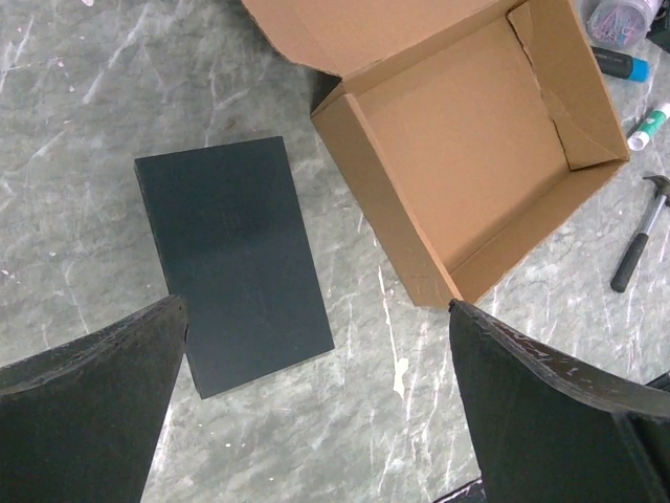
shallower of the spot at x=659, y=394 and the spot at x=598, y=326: spot at x=659, y=394
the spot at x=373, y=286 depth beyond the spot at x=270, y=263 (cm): 6.4
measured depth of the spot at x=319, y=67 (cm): 28.8
